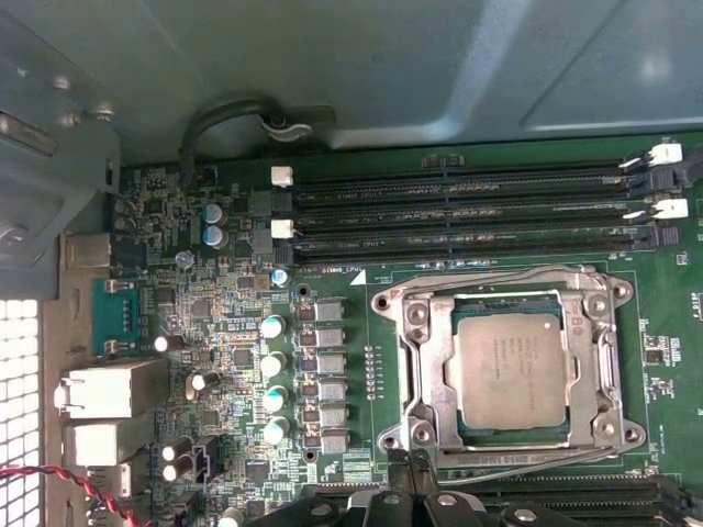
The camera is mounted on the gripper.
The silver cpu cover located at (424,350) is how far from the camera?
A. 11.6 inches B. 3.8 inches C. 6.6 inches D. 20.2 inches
C.
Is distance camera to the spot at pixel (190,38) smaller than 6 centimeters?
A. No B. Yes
A.
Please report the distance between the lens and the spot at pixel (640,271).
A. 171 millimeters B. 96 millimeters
A.
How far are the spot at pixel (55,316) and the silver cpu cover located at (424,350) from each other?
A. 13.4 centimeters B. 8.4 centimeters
A.
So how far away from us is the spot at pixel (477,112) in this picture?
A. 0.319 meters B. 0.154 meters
B.
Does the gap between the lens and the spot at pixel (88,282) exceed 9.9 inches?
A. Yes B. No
B.
